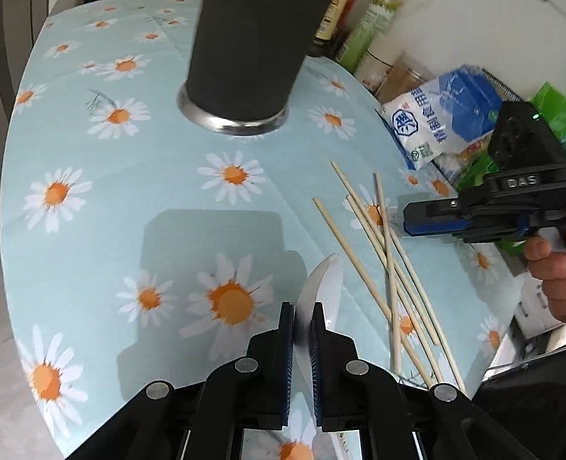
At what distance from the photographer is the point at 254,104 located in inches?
9.39

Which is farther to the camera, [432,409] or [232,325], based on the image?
[232,325]

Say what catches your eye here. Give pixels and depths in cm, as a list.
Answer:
- black utensil holder (256,43): 18.3 cm
- daisy tablecloth (118,218): 17.5 cm
- white spoon (323,288): 12.4 cm

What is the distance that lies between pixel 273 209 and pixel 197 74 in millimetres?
141

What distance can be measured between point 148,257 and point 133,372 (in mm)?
73

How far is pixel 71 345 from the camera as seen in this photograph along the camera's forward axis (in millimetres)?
124

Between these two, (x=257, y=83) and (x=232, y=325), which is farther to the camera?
(x=257, y=83)

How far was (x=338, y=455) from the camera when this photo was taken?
0.375ft

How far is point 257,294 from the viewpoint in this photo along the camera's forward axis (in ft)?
0.591

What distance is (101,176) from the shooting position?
186 millimetres

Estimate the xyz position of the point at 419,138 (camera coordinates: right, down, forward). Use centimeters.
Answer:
(16.9, -11.7, 31.6)

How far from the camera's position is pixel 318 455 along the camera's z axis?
0.133m

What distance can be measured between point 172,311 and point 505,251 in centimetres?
40.5

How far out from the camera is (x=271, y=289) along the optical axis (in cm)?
18.5

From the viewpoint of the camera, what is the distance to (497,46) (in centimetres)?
24.5

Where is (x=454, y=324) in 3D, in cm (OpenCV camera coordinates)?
(15.6, 8.5, 21.6)

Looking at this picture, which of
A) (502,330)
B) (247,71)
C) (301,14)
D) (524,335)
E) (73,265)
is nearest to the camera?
(73,265)

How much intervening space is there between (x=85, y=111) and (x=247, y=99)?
0.165m
